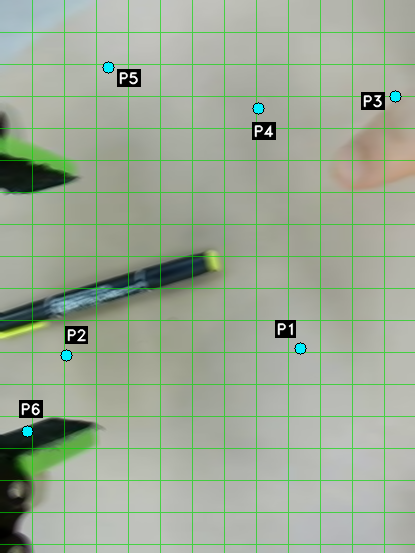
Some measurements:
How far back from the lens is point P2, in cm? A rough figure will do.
Looking through the camera, point P2 is about 21 centimeters away.

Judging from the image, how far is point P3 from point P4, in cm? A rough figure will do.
Point P3 and point P4 sit about 7 centimeters from each other.

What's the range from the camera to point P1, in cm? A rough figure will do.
Point P1 sits 17 centimeters from the camera.

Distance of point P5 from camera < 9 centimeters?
No.

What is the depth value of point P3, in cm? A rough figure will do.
Relative to the camera, point P3 sits at a depth of 17 centimeters.

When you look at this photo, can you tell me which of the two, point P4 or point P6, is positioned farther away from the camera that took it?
Checking point P4 against point P6, the farther from the camera turns out to be point P4.

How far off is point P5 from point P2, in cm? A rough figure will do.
The direct distance between point P2 and point P5 works out to 16 centimeters.

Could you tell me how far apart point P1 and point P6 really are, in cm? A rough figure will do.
The distance from point P1 to point P6 is 11 centimeters.

